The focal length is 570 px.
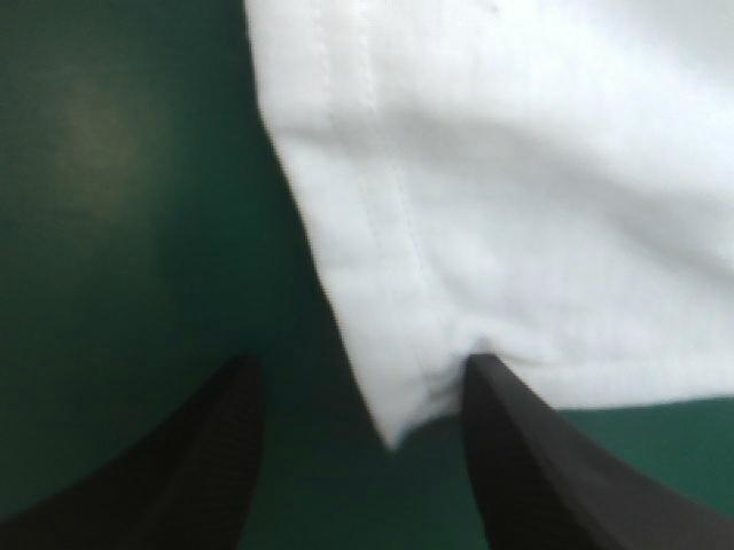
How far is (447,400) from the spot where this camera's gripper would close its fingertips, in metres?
0.018

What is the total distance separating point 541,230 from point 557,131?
0.78 inches

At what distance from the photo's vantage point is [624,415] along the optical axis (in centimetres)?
12.7

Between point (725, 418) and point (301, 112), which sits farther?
point (725, 418)

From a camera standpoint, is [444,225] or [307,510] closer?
[444,225]

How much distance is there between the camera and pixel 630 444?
0.130 meters

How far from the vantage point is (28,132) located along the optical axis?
108mm

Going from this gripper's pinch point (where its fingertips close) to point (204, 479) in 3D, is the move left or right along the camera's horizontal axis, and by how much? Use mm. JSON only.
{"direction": "left", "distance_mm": 24}

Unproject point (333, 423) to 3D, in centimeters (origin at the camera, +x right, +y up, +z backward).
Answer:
(-0.7, -4.1, -13.1)

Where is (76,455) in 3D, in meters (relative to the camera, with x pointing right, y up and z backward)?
(-0.068, -0.050, -0.137)

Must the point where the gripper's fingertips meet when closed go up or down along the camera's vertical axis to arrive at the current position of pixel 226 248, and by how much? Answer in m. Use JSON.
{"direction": "up", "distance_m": 0.031}

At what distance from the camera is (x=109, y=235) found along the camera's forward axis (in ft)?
0.379

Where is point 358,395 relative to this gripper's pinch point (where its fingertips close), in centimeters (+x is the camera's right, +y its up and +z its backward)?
(-0.3, -0.2, -0.8)

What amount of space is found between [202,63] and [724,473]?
14.4cm

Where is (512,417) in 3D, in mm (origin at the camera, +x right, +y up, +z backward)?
(24, -27, -90)

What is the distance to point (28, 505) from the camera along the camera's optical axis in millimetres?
144

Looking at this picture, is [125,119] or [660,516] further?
[125,119]

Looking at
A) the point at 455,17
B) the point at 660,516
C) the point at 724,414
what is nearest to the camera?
the point at 660,516

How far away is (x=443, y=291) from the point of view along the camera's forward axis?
0.115 m

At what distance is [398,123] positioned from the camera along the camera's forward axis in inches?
3.85

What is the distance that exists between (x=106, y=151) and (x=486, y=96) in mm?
72

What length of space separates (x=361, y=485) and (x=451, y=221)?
71mm

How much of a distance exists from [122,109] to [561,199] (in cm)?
8.4

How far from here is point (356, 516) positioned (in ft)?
0.463

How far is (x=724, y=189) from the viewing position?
10.3 cm

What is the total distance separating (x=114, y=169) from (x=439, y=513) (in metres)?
0.109

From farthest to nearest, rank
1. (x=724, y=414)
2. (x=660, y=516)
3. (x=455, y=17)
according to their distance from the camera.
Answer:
(x=724, y=414), (x=455, y=17), (x=660, y=516)
